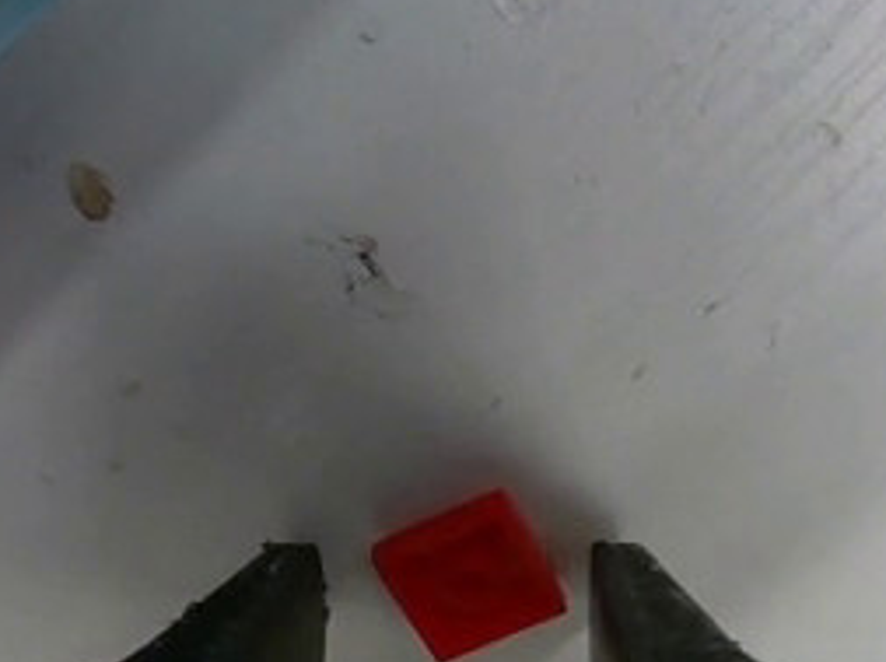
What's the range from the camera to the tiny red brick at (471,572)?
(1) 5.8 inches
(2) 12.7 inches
(1)
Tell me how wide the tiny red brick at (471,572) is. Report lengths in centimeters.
1.7 centimeters
